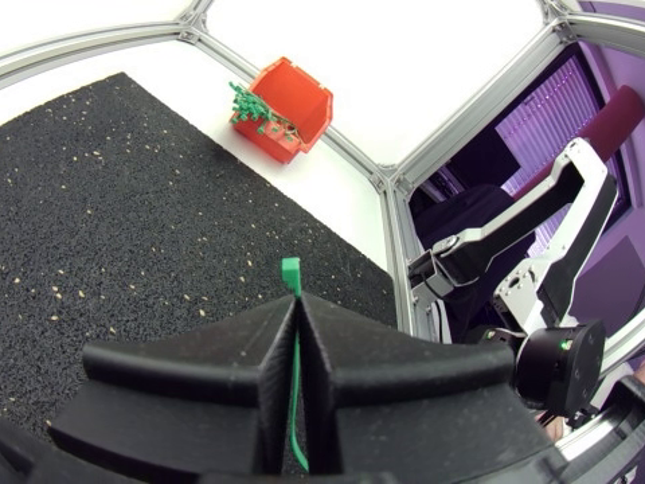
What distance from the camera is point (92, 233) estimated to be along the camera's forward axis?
0.695ft

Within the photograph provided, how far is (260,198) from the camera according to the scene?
413mm

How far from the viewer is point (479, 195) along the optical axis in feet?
3.285

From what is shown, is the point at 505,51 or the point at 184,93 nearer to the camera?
the point at 184,93

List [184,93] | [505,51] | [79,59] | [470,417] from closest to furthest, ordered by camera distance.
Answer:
[470,417], [79,59], [184,93], [505,51]

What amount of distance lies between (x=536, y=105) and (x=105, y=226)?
9.854 feet

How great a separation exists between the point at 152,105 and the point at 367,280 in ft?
1.398

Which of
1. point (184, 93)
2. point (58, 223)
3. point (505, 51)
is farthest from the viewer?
point (505, 51)

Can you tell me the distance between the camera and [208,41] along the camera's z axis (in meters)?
0.605

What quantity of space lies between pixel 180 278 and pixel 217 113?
0.354m

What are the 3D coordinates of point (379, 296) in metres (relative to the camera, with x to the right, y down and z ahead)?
(0.093, 0.088, 0.482)

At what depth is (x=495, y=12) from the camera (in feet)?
1.693

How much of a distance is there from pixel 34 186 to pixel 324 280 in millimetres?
363

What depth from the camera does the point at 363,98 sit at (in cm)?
71.3

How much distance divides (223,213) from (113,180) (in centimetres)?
13.6

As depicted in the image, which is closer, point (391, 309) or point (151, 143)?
point (151, 143)

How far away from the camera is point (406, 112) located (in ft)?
2.371

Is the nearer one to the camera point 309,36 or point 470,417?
point 470,417

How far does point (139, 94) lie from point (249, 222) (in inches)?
10.17

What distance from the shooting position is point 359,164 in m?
0.795

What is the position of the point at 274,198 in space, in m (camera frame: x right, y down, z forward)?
(-0.070, -0.064, 0.439)

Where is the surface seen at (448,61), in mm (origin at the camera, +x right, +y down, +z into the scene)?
(328, -444, 624)

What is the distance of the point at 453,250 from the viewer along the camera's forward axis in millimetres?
467
